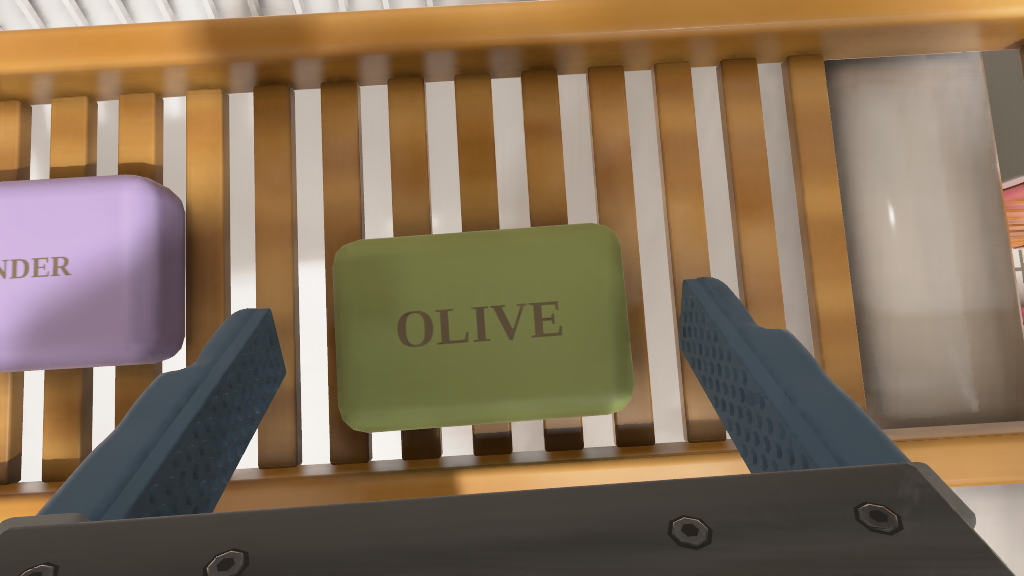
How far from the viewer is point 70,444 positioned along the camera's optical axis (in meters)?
0.190

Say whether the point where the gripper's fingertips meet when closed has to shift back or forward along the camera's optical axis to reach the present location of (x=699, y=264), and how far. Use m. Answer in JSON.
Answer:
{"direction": "forward", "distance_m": 0.033}

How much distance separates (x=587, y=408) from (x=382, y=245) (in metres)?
0.071

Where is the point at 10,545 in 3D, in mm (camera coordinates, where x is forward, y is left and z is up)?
(72, 58, -30)

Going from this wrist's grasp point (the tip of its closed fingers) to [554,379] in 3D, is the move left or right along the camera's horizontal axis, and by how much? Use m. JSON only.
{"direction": "right", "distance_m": 0.019}

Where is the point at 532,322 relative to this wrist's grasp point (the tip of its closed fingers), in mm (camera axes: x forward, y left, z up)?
(4, -14, 1)

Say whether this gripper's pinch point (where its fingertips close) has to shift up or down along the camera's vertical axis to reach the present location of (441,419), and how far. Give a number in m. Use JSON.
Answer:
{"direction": "down", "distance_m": 0.025}

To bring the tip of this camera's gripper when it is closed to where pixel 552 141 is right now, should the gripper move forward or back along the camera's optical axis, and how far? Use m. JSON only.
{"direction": "forward", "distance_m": 0.037}

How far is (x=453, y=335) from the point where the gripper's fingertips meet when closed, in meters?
0.008

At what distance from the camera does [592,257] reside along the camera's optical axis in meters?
0.169

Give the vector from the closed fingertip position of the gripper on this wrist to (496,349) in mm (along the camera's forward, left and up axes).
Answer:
(3, -4, -6)

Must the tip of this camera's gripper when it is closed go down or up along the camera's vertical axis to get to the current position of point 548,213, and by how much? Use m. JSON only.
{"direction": "up", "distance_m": 0.034}

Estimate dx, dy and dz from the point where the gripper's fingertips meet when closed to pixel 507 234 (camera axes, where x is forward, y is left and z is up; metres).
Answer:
(0.009, -0.007, 0.025)

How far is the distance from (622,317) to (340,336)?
0.076 meters

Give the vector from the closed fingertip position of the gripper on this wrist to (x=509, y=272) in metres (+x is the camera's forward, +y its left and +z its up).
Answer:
(0.005, -0.008, 0.014)

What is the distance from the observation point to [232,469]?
131 millimetres

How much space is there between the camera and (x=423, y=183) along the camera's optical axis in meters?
0.199

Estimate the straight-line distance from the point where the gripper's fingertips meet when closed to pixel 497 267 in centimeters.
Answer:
1.7

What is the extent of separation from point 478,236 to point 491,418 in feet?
0.162

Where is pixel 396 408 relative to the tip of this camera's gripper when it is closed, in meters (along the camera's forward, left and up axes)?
(0.001, 0.022, -0.022)
